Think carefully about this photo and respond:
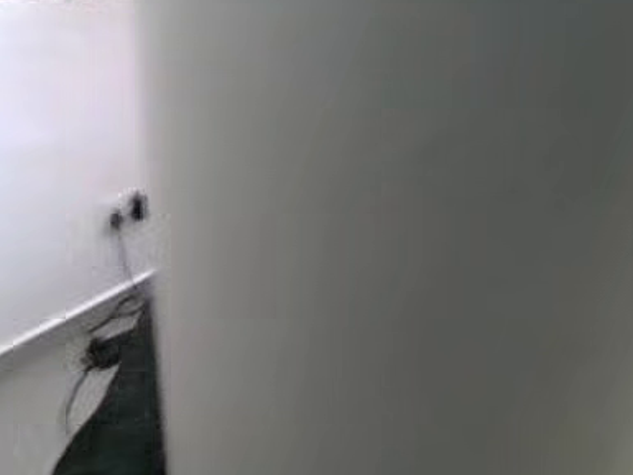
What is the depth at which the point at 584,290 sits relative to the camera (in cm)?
5.1

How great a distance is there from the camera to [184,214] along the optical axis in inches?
2.25

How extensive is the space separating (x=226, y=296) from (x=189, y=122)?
0.01 meters

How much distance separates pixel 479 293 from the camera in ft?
0.17

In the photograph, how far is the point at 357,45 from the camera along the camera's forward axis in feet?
0.16

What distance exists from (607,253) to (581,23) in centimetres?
1.7

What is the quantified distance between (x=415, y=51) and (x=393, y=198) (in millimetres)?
10

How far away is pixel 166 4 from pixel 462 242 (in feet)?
0.10

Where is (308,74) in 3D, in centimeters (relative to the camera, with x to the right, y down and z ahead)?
(-0.1, -1.2, 5.0)

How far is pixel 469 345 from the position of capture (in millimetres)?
53

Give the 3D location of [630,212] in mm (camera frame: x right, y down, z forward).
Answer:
(23, -2, 50)

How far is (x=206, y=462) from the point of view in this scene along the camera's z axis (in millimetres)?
64

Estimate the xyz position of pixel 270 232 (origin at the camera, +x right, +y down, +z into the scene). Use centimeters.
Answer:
(-0.4, 0.0, 5.3)

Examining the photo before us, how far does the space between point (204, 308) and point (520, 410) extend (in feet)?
0.09

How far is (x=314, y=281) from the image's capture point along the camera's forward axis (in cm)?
5.3

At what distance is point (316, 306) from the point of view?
0.05 meters

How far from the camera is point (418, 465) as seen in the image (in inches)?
2.26
